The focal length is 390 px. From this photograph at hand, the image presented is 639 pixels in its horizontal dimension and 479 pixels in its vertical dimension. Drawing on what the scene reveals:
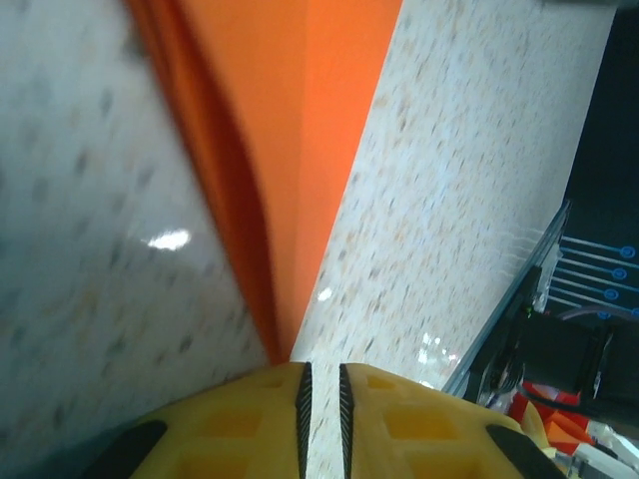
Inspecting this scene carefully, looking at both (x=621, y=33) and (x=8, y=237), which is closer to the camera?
(x=8, y=237)

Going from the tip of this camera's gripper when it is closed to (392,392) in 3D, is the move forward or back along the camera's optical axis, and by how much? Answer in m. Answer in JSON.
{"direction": "back", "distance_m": 0.020}

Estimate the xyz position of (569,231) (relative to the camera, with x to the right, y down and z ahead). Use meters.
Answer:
(0.382, -0.012, 0.588)

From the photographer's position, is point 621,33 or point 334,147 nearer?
point 334,147

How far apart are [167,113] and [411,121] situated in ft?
0.256

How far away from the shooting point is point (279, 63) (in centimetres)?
6.5

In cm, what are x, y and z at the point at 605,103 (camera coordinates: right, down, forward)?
(37.9, -18.0, 50.9)

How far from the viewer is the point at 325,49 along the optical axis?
7.3 cm

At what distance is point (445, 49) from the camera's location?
118mm

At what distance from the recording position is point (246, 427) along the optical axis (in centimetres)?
6.6

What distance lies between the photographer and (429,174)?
134 mm

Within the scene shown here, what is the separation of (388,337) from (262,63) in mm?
111

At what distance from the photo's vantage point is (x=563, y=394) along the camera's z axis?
1.183 feet

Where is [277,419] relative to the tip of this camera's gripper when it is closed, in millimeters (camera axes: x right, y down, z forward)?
(-8, -4, -29)

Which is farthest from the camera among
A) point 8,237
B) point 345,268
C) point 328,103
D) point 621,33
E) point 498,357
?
point 621,33

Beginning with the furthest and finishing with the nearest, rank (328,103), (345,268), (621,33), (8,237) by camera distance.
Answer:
(621,33)
(345,268)
(328,103)
(8,237)

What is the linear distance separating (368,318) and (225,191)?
78 millimetres

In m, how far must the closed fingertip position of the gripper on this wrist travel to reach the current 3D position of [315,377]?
0.017

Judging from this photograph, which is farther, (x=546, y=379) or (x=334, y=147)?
(x=546, y=379)

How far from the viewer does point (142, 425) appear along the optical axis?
0.063 m

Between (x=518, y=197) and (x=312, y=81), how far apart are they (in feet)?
0.785

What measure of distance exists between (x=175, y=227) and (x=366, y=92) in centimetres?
5.3

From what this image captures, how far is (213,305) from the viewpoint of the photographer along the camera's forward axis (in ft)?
0.234

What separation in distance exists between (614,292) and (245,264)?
695mm

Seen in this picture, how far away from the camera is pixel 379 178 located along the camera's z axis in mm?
108

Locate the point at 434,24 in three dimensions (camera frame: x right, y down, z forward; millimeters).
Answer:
(33, -60, 109)

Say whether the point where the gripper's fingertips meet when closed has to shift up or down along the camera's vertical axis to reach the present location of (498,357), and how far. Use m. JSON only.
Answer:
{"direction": "down", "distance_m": 0.067}
